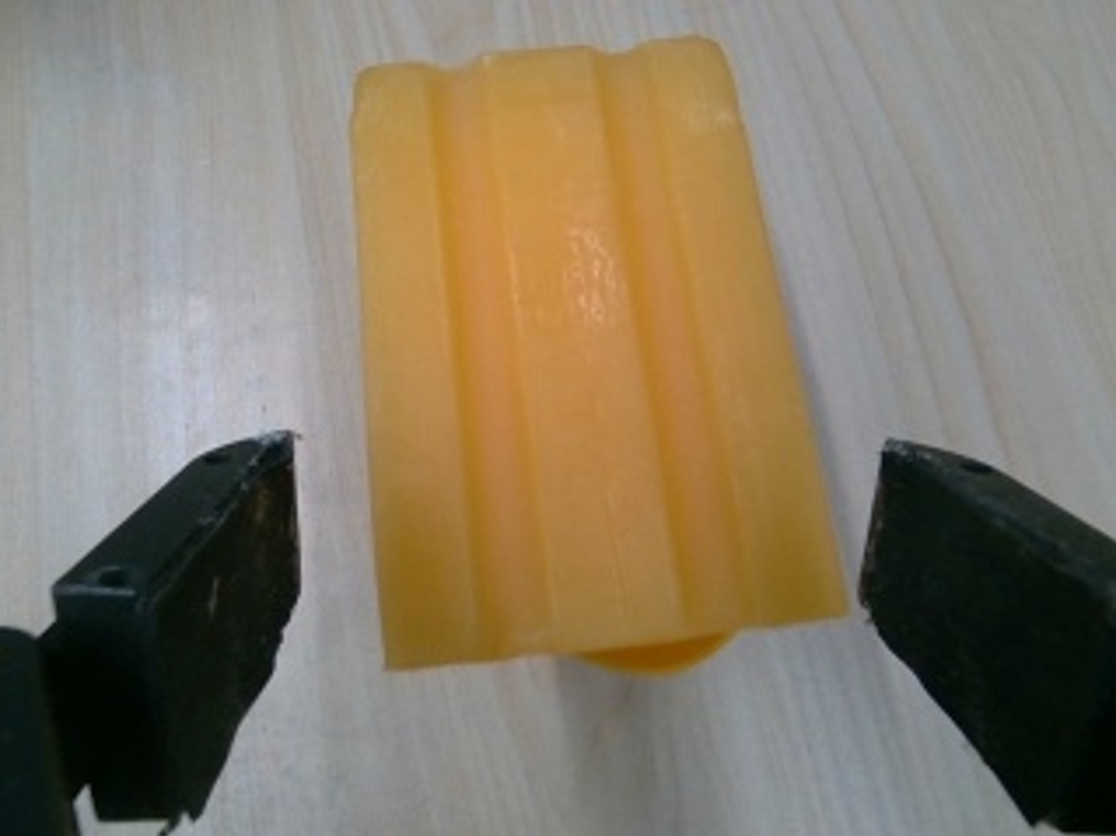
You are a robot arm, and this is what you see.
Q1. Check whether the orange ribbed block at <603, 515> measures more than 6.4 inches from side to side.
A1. no

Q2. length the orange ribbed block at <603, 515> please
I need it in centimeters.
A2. It's 11.3 centimeters long.

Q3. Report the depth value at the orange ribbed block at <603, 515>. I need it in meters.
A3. 0.119 meters, roughly.

